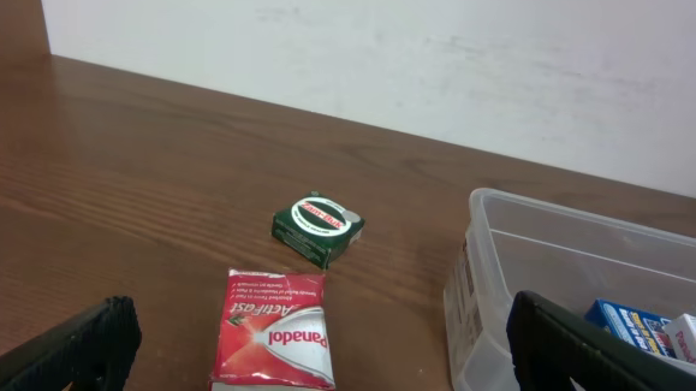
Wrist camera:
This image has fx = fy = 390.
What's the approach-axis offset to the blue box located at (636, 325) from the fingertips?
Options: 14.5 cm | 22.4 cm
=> 14.5 cm
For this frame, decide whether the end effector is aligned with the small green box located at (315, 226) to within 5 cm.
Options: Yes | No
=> No
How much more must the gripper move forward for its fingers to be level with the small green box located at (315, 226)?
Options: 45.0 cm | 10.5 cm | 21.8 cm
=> 21.8 cm
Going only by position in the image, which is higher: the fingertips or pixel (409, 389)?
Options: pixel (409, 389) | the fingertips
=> the fingertips
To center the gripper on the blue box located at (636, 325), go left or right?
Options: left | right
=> right
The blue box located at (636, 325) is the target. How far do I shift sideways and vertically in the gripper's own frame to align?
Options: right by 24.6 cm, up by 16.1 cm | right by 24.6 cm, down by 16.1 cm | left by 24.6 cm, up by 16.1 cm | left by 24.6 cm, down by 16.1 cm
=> right by 24.6 cm, down by 16.1 cm
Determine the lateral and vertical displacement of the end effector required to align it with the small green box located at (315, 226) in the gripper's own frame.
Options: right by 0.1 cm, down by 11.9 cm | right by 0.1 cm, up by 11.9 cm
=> right by 0.1 cm, down by 11.9 cm
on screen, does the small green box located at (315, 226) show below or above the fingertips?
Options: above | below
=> above
